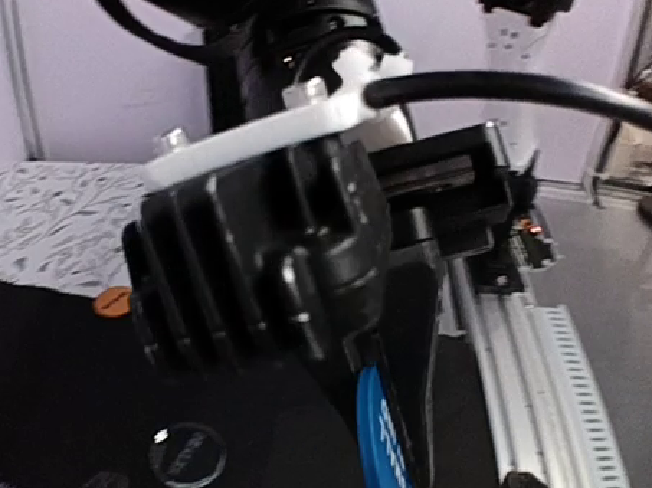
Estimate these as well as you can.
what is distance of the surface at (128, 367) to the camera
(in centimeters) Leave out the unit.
43.1

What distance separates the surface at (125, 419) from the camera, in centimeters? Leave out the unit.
38.5

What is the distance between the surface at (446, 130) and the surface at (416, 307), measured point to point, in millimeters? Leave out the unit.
670

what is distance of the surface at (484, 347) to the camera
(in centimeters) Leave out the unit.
48.5

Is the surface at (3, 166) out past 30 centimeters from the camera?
Yes

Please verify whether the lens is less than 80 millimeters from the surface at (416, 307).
No

